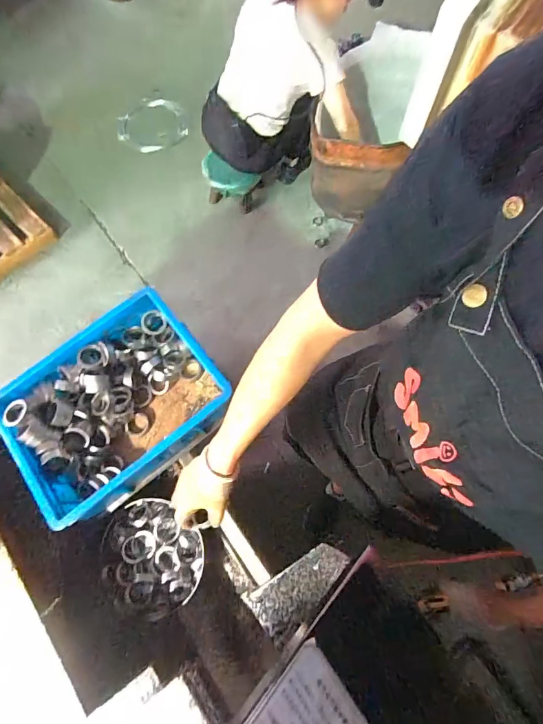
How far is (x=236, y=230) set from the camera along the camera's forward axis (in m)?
1.85

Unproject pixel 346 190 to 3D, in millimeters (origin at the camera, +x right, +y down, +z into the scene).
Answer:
(305, -702, 1608)

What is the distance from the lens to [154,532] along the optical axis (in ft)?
2.28

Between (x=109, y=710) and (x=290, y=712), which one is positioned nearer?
(x=290, y=712)

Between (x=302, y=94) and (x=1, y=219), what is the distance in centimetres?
137.0

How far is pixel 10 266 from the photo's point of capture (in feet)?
5.49

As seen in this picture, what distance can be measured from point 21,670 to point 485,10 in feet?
4.07

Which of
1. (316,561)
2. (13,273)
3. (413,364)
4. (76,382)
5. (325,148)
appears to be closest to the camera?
(413,364)

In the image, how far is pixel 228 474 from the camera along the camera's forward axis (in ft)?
1.79

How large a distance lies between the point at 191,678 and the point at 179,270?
146.4 cm

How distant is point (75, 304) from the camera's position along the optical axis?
1.80 meters

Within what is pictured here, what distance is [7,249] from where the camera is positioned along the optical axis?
5.487 ft

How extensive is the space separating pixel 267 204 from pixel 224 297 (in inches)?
23.48

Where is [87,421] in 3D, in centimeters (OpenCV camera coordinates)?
(-32.6, 10.5, 68.4)

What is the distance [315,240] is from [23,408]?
146.4cm

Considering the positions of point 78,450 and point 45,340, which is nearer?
point 78,450

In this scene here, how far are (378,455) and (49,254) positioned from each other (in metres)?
1.77

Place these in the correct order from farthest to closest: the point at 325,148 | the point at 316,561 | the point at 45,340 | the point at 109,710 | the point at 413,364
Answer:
1. the point at 45,340
2. the point at 325,148
3. the point at 316,561
4. the point at 109,710
5. the point at 413,364

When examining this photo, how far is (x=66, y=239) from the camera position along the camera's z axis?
1774mm

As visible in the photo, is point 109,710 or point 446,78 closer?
point 109,710

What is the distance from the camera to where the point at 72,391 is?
693mm

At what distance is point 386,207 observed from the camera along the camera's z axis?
0.32 meters

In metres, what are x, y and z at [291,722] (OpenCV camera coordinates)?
(0.012, 0.222, 0.240)
